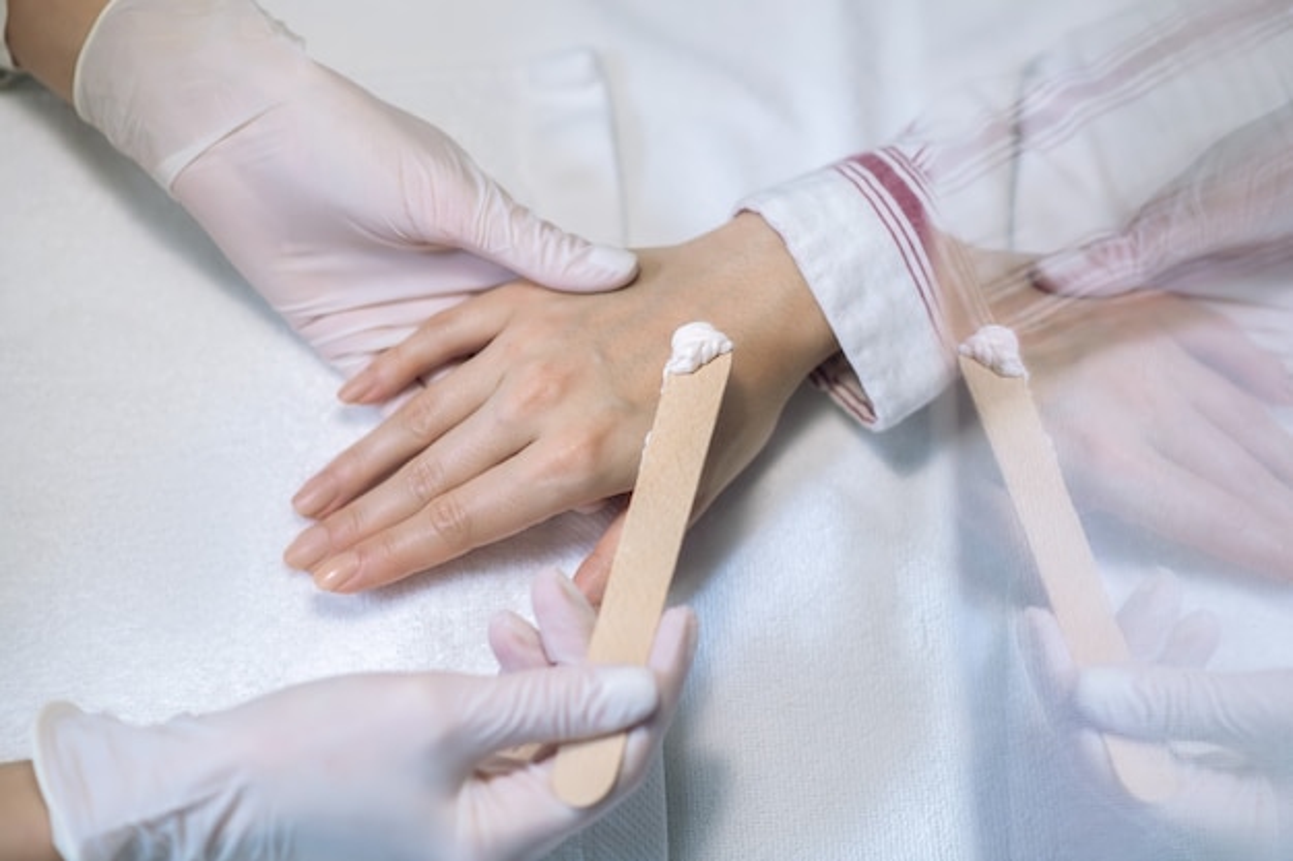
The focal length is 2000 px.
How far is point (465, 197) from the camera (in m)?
0.669
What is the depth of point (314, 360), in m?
0.705
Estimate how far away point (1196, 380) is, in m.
0.628
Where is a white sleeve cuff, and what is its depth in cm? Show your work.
Pixel: (862, 292)
Edges: (814, 174), (913, 411)
Size in pixels = √((913 − 814)² + (411 − 174)²) = 257 px
Actual size ≈ 8.8 cm
Distance from the camera = focal length × actual size ÷ size in pixels = 2000 × 8.8 ÷ 257 = 68.5 cm
